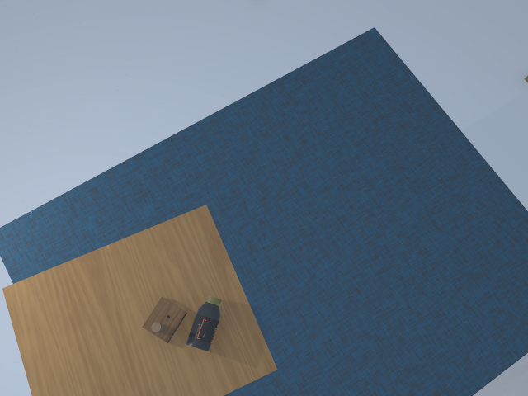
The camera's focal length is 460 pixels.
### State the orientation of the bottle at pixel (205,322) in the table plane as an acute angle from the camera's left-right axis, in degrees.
72

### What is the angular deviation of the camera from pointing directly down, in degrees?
19

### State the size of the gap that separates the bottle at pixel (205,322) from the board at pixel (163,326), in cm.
2

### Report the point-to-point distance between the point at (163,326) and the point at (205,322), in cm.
8

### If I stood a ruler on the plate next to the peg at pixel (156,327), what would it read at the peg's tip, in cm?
6

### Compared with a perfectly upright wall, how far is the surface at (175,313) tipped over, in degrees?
90

